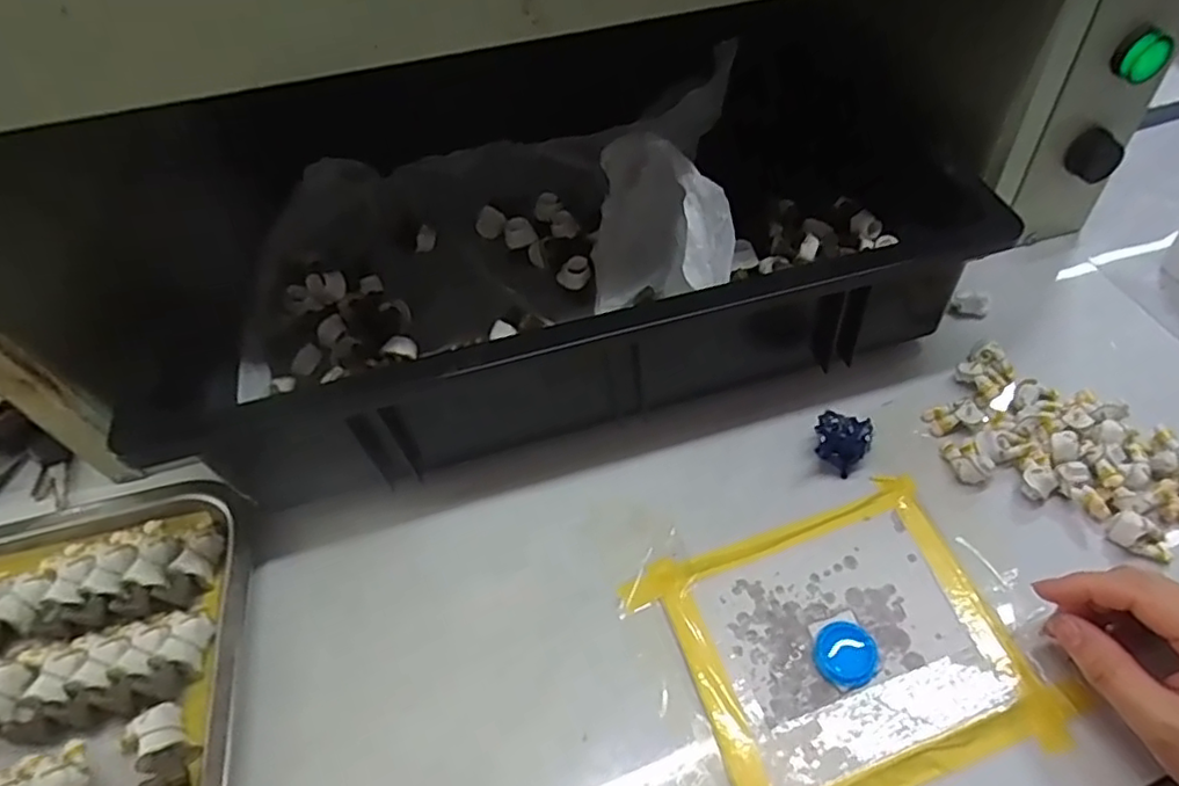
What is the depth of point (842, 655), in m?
0.32
